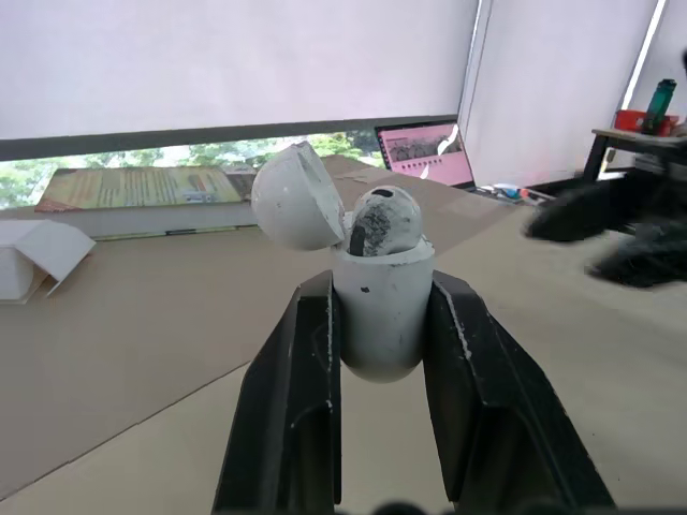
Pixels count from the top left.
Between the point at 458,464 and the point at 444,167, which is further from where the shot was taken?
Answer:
The point at 444,167.
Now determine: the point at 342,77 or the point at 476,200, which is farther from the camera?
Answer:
The point at 342,77.
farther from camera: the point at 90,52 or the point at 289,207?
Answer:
The point at 90,52.
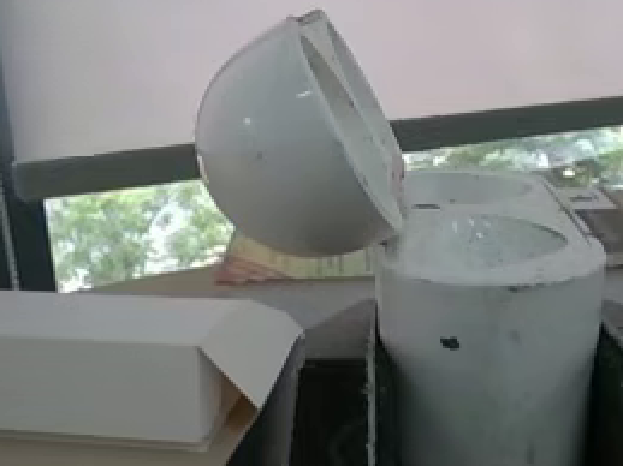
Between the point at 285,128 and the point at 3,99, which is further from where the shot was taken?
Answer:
The point at 3,99.
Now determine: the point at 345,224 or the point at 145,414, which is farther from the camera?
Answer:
The point at 145,414.
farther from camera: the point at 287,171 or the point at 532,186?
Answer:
The point at 532,186.
